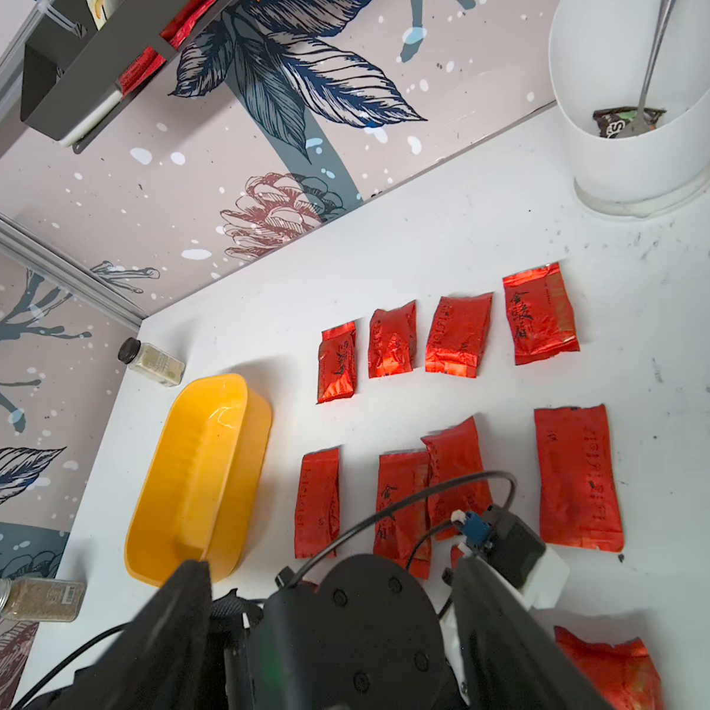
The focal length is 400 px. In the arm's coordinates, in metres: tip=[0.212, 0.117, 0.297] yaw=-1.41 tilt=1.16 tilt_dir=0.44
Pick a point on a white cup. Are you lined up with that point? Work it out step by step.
White cup: pixel (628, 171)
Going straight down, the gripper lands at: (541, 630)
Gap right in the image ~ 0.168 m
Gap up in the image ~ 0.306 m
Image right, in the arm's axes = (cos(yaw), sin(yaw)) = (cos(-1.41), sin(-1.41)) = (0.160, -0.987)
Image up, in the arm's axes = (-sin(yaw), cos(yaw)) = (0.987, 0.160)
Move = gap right * image right + gap up * image up = 0.168 * (0.160, -0.987) + 0.306 * (0.987, 0.160) = (0.329, -0.117) m
Goal = tip + move = (0.212, 0.117) + (0.329, -0.117) = (0.541, 0.000) m
Distance to move = sqrt(0.329**2 + (-0.117)**2) = 0.349 m
Lined up (within 0.02 m)? 0.349 >= 0.02, so no
